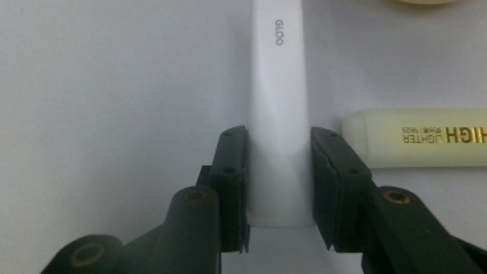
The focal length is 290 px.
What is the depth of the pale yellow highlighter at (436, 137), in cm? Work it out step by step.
Physical size ≈ 2.4 cm
Opposite edges: (436, 108), (437, 165)
Size in pixels = sqrt((437 - 436)^2 + (165 - 108)^2) = 57 px
Distance from the camera = focal length * physical size / size in pixels = 290 * 2.4 / 57 = 12.2 cm
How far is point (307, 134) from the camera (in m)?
0.08
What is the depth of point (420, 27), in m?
0.14
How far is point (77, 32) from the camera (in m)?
0.15
